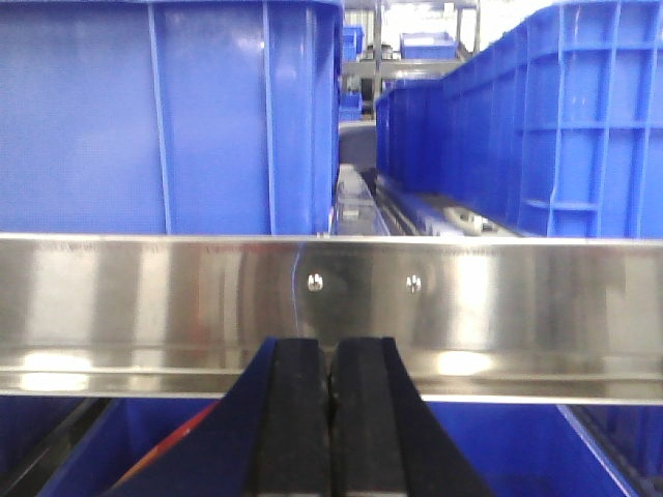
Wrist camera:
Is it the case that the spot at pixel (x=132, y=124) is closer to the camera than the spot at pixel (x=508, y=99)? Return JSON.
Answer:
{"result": true}
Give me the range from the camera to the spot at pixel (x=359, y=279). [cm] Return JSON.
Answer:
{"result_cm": 29}
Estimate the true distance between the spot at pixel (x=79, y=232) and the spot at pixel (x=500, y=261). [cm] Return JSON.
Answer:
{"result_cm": 25}
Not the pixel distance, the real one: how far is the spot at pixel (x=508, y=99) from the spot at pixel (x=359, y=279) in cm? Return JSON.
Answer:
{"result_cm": 22}
